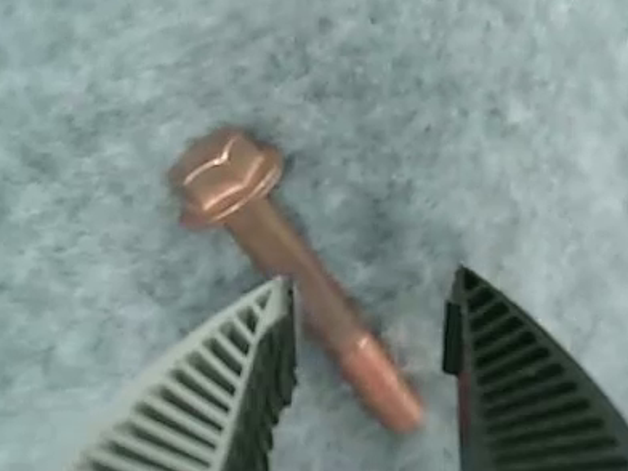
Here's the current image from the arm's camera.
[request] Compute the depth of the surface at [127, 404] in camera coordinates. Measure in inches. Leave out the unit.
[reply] 3.8
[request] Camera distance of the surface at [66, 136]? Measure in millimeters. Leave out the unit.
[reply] 127
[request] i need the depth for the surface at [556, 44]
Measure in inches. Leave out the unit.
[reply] 6.3
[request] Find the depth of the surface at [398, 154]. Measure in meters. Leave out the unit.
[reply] 0.150
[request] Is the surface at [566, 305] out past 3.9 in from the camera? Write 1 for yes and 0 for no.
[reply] 1
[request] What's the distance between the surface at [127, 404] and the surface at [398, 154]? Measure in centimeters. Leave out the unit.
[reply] 7.7
